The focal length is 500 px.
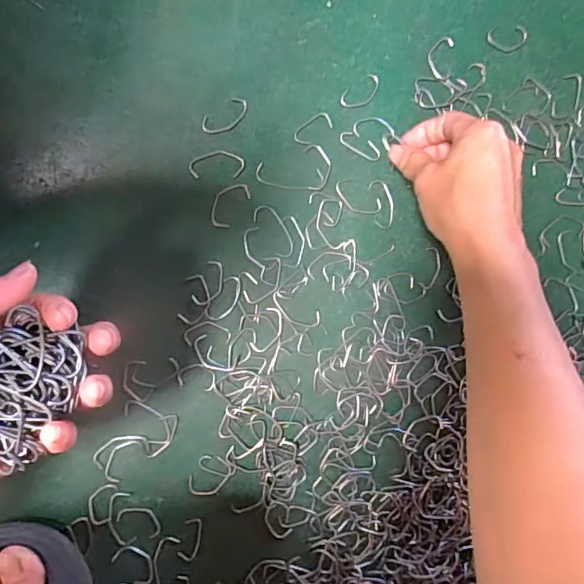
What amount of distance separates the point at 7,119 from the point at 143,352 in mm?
183

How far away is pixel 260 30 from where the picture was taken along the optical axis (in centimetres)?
36.0

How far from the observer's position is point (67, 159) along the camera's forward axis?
348 mm

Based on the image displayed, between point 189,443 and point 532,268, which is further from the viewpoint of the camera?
point 189,443

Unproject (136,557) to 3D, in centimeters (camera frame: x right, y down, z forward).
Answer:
(-11.3, 19.3, 36.6)

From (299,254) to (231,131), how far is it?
0.331ft

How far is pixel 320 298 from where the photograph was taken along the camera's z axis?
0.375 metres

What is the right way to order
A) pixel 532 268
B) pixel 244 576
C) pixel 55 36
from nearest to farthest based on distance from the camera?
pixel 532 268 → pixel 55 36 → pixel 244 576

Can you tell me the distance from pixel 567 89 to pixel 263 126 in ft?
0.793

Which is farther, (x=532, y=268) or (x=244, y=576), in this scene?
(x=244, y=576)

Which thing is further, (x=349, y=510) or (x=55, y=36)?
(x=349, y=510)

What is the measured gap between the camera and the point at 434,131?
0.343 m

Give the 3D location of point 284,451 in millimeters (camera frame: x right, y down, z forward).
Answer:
(-6, 119, 374)

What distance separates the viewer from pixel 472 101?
384 millimetres

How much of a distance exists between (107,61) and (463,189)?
253 mm

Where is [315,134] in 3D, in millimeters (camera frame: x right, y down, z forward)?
(17, -115, 369)

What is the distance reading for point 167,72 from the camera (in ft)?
1.158

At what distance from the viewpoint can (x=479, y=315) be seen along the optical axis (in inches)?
10.35

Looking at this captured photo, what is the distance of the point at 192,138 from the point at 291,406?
207 mm

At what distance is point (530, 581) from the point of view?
20.9cm

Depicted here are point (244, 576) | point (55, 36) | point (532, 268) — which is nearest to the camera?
point (532, 268)

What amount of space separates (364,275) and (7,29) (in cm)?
29.7

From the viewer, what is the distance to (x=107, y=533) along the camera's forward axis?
0.363m
